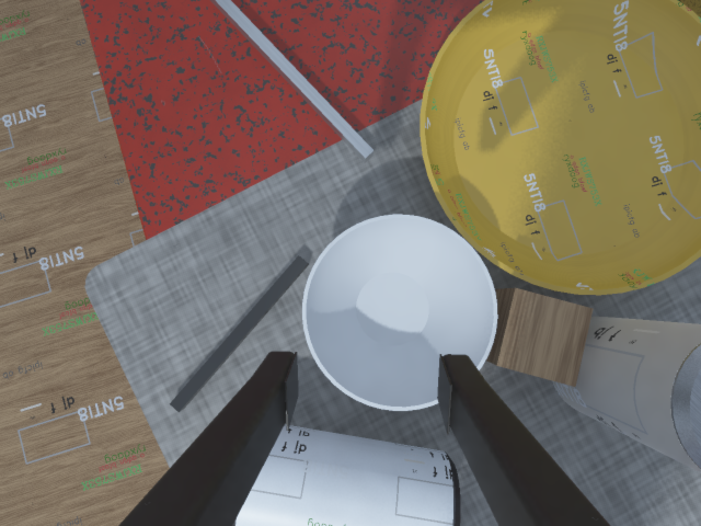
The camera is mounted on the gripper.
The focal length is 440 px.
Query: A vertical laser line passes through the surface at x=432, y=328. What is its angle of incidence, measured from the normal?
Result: 49 degrees.
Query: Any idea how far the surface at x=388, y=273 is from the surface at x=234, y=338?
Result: 11 cm.
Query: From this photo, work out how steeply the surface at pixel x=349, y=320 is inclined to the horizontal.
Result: 50 degrees.
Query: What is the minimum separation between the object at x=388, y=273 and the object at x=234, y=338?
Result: 3 cm.
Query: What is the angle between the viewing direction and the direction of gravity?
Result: 4 degrees.
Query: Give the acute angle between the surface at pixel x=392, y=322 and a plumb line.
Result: 90 degrees.
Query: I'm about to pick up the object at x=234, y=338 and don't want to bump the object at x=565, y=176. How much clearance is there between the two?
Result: 9 cm.
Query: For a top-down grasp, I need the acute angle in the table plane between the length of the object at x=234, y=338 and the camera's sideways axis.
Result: 49 degrees.
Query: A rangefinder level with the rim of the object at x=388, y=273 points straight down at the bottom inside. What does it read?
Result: 5 cm.
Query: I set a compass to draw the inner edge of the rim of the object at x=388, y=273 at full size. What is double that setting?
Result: 11 cm.
